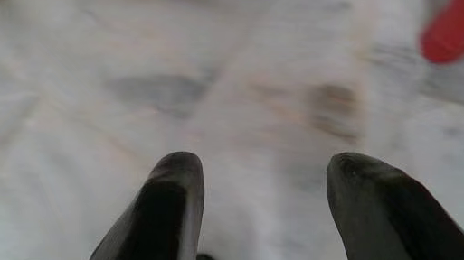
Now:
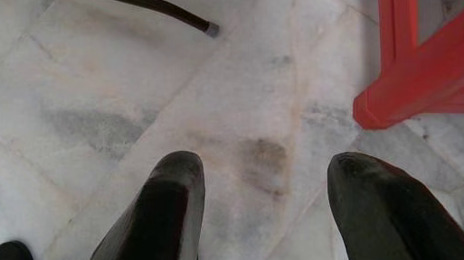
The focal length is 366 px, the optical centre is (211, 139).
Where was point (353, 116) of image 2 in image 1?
[420, 53]
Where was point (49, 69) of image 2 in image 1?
[107, 40]
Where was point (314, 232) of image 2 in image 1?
hidden
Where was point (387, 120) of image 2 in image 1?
[462, 47]
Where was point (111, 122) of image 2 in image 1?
[174, 83]
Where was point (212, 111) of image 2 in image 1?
[274, 63]
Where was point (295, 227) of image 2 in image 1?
hidden
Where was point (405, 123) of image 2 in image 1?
out of view
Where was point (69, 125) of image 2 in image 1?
[133, 91]
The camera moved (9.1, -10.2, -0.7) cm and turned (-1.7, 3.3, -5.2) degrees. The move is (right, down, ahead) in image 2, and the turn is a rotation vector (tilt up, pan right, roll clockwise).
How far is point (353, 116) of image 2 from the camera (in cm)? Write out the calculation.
Match in image 1: (420, 53)
Lens distortion: small
With the camera's turn undone = (420, 53) rotated by (1.7, -3.3, 5.2) degrees = (401, 62)
Shift in y = 62 - 116 = -54 px
Pixels from centre = 62 - 139 = -77 px
Depth = (focal length · move down - pixels from centre · move ahead) / shift = (366 · (-10.2) - (-77) · (-0.7)) / (-54) = (-3733.2 - 53.9) / (-54) = -3787.1 / (-54) = 70.1 cm
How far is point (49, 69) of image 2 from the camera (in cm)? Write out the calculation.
Match in image 1: (107, 40)
Lens distortion: small
With the camera's turn undone = (107, 40) rotated by (1.7, -3.3, 5.2) degrees = (93, 16)
Shift in y = 16 - 69 = -53 px
Pixels from centre = 16 - 139 = -123 px
Depth = (focal length · move down - pixels from centre · move ahead) / shift = (366 · (-10.2) - (-123) · (-0.7)) / (-53) = (-3733.2 - 86.1) / (-53) = -3819.3 / (-53) = 72.1 cm
